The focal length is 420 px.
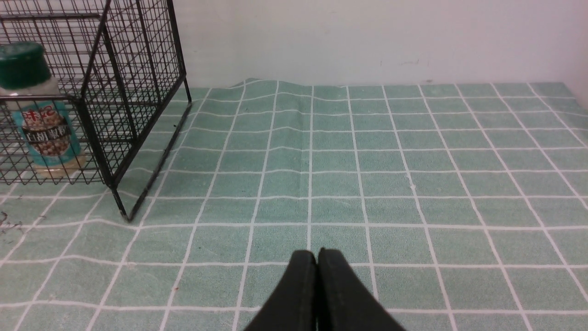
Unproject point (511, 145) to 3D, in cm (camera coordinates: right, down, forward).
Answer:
(22.6, -3.0, 45.5)

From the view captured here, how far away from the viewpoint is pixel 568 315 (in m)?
0.281

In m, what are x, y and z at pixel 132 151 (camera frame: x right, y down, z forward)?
(-0.154, -0.020, 0.378)

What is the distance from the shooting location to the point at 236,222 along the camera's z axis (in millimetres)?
365

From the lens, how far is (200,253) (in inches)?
13.24

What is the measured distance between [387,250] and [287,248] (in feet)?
0.263

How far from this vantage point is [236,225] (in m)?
0.361

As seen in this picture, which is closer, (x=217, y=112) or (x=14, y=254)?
(x=14, y=254)

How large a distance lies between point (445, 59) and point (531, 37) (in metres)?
0.109

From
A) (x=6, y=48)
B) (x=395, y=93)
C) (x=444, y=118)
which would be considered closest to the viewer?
(x=6, y=48)

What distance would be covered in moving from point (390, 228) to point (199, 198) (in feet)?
0.584

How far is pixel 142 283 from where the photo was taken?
0.313m

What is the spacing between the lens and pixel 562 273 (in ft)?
1.013

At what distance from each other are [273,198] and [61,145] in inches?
7.46

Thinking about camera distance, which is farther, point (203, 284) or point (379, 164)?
point (379, 164)

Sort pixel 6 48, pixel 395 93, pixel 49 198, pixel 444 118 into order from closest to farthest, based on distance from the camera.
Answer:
pixel 6 48
pixel 49 198
pixel 444 118
pixel 395 93

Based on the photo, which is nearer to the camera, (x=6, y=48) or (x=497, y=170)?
(x=6, y=48)

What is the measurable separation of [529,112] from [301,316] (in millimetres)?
526

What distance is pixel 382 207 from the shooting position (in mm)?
373

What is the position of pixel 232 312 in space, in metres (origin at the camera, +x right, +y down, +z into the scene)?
(-0.049, 0.097, 0.290)

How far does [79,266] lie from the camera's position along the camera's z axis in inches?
12.93

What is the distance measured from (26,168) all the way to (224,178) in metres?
0.208

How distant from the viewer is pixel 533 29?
0.542 meters
